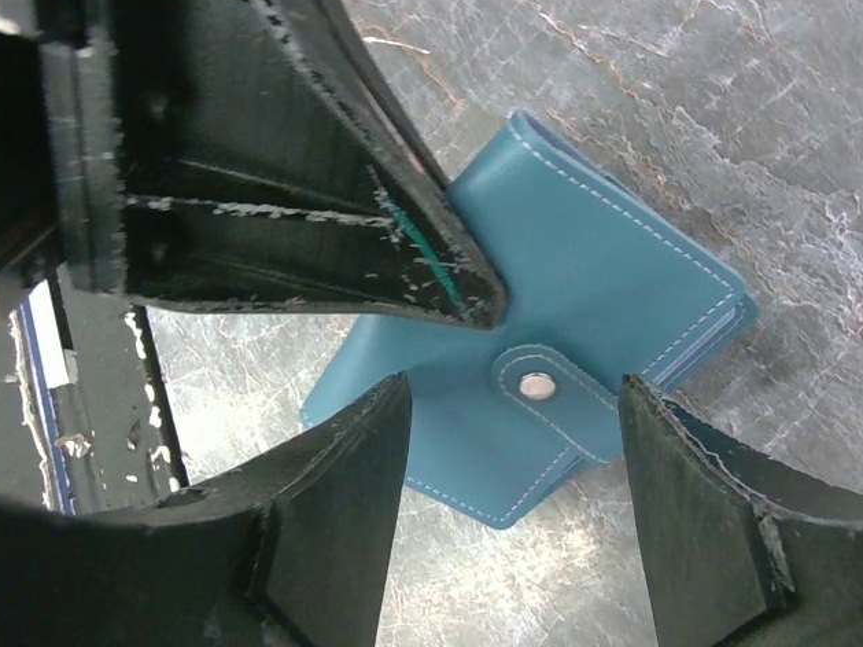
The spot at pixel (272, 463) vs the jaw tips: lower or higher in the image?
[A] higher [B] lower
[B] lower
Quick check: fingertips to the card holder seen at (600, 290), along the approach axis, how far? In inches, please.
0.5 inches
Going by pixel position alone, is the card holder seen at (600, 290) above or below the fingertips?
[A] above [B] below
[A] above
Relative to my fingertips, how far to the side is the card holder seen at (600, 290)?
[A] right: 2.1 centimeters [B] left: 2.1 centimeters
[A] right: 2.1 centimeters
